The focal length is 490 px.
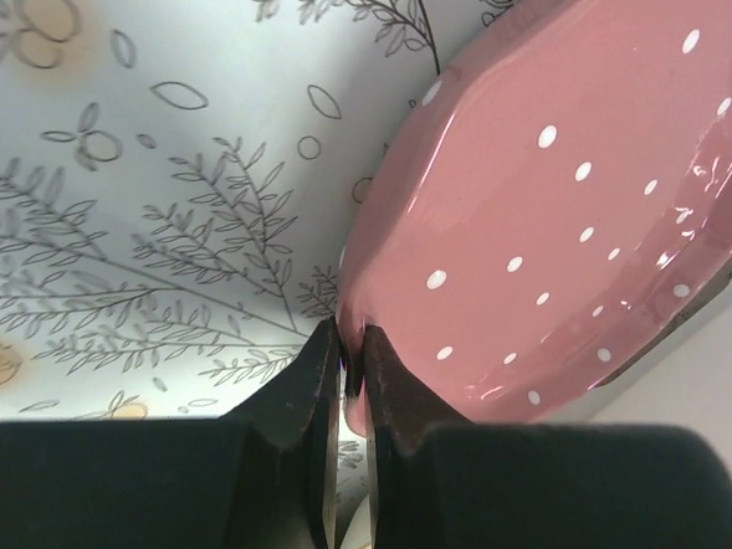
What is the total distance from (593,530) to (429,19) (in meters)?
0.111

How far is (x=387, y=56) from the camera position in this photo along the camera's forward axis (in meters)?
0.113

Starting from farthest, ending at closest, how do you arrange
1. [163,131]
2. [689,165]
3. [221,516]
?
[689,165]
[163,131]
[221,516]

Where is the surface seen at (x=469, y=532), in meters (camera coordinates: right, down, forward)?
(0.007, 0.018, 0.033)

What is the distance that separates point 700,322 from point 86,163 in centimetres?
29.7

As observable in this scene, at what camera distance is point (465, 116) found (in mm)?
121

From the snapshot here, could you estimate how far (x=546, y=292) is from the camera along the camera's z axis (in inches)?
7.66

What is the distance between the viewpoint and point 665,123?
0.552ft

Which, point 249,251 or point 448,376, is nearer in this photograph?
point 249,251

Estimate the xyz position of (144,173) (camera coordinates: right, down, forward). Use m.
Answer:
(-0.048, -0.022, 0.105)

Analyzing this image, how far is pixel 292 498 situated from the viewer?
0.053m

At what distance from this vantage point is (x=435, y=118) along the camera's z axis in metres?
0.116

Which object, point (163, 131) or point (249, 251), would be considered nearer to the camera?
point (163, 131)

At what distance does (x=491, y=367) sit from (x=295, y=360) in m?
0.127

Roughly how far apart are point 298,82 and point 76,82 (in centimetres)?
4.4

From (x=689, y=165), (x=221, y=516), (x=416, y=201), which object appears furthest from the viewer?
(x=689, y=165)

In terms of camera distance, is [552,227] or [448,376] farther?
[448,376]

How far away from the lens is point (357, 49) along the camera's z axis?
109 mm

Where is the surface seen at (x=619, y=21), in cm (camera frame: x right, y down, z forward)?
(6.8, -6.7, 13.0)

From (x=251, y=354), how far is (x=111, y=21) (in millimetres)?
99

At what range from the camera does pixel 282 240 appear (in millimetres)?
132

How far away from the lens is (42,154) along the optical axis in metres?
0.094

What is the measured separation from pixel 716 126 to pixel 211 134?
0.186 meters
